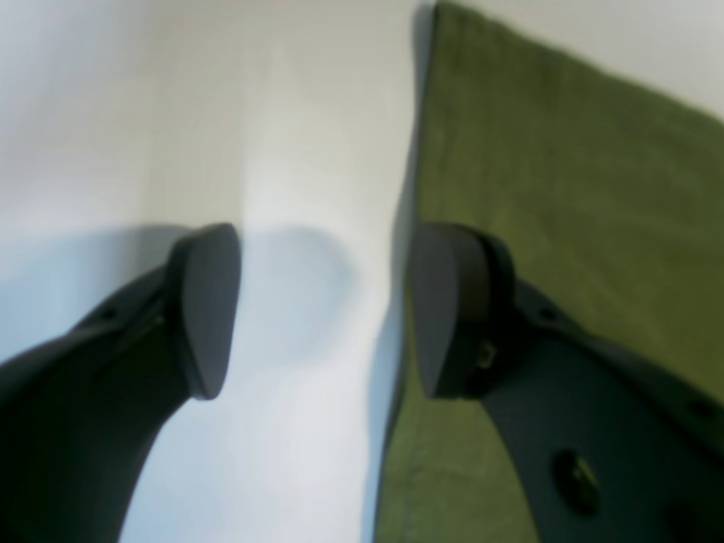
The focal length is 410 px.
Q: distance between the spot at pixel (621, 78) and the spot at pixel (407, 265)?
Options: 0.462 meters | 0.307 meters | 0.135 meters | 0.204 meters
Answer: 0.135 meters
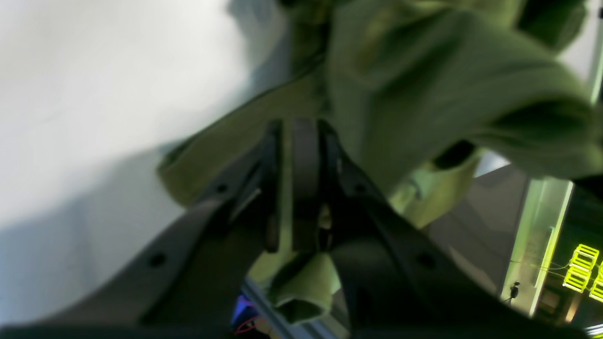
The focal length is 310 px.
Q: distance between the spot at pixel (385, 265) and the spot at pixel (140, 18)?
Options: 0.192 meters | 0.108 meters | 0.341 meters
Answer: 0.108 meters
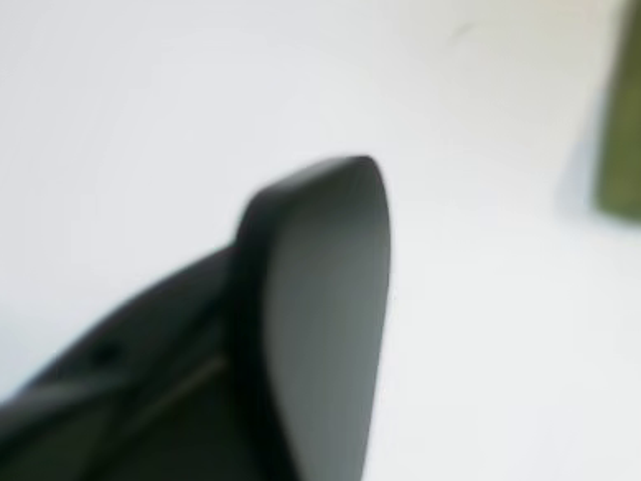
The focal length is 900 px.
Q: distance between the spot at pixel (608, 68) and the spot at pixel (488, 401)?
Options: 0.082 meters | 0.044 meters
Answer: 0.082 meters
